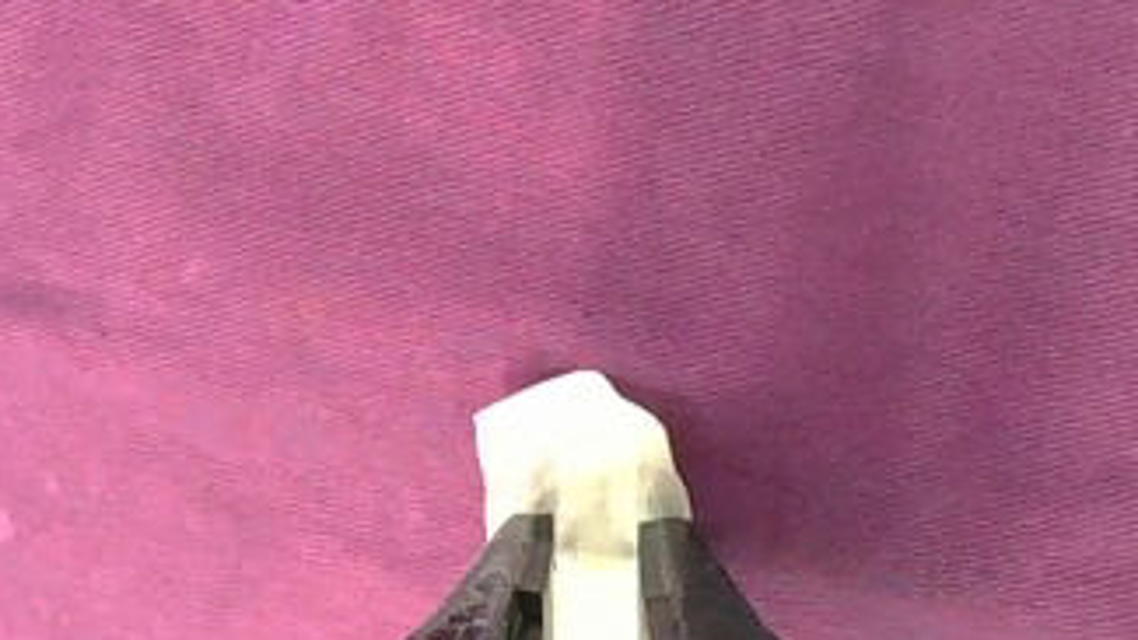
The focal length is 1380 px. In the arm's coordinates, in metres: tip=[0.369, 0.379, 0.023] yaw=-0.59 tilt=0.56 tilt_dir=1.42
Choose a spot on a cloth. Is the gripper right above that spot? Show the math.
Cloth: at (1027, 5)
Spot straight below the gripper: (599, 544)
Error right in the image ~ 0.039 m
Error up in the image ~ 0.059 m
Image right, in the arm's axes = (cos(yaw), sin(yaw)) = (cos(-0.59), sin(-0.59)) = (0.831, -0.556)
Image up, in the arm's axes = (-sin(yaw), cos(yaw)) = (0.556, 0.831)
Move = error right * image right + error up * image up = 0.039 * (0.831, -0.556) + 0.059 * (0.556, 0.831) = (0.065, 0.027) m
Goal = tip + move = (0.369, 0.379) + (0.065, 0.027) = (0.434, 0.406) m
Distance to move = sqrt(0.065**2 + 0.027**2) = 0.070 m
Lined up (within 0.02 m)? 0.070 >= 0.02, so no
